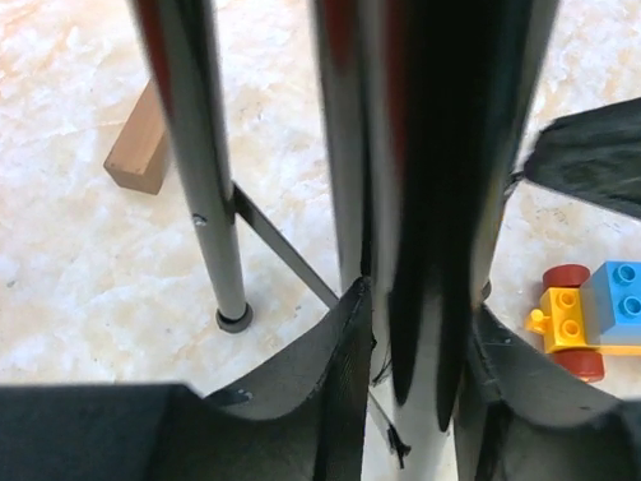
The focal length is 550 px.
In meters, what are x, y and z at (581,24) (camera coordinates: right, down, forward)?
(0.201, -0.167, 0.394)

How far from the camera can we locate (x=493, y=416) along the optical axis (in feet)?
0.227

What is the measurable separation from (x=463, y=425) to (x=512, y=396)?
0.124 feet

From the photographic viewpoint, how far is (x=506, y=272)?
0.317m

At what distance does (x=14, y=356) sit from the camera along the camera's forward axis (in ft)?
1.048

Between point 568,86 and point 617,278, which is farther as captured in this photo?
point 568,86

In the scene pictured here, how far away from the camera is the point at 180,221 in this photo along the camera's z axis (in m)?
0.346

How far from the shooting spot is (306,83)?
385 mm

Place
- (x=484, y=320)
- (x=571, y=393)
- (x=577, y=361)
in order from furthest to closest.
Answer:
(x=577, y=361) → (x=484, y=320) → (x=571, y=393)

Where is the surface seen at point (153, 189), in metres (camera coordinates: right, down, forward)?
(-0.098, -0.031, 0.350)

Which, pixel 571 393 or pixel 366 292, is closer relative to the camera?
pixel 571 393

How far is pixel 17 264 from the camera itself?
342mm

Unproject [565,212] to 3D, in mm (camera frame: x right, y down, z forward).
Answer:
(155, -18, 329)

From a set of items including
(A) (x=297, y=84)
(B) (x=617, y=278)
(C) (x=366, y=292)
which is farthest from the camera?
(A) (x=297, y=84)

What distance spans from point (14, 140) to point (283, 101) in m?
0.169

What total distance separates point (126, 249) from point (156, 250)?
17mm

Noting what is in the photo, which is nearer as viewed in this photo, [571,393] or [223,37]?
[571,393]

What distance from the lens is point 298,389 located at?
0.079 meters

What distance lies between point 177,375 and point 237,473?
0.276 meters

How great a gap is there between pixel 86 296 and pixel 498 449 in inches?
11.97

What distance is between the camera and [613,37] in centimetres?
38.6

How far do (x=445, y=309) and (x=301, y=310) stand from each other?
22.7 cm

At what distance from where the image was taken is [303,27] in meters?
0.406
